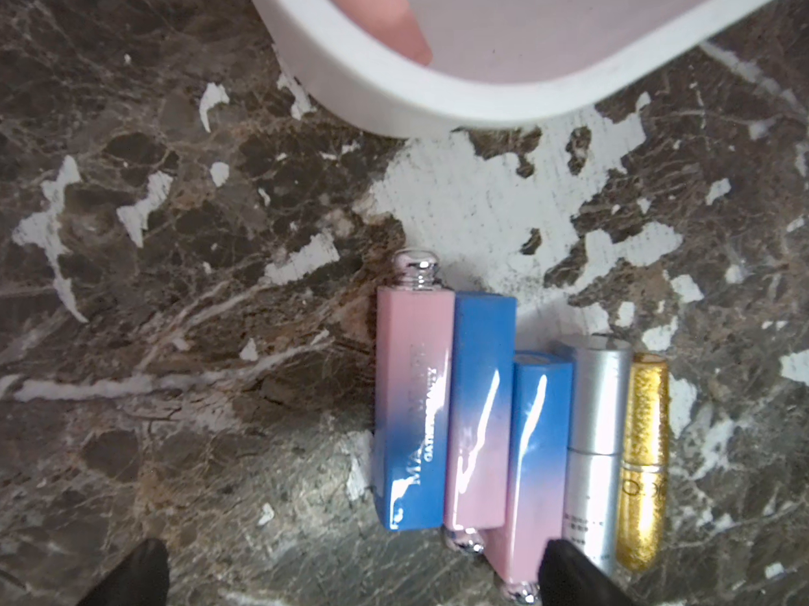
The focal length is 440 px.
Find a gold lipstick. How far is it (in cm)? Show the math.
Position in the image: (643, 470)
Edges: (638, 571), (651, 354)
Span in pixels = √((651 − 638)² + (571 − 354)²) = 217 px
Physical span ≈ 7.4 cm
Depth = focal length × physical span / span in pixels = 440 × 7.4 / 217 = 15.0 cm
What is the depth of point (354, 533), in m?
0.15
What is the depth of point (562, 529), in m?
0.15
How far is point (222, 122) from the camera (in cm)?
12.8
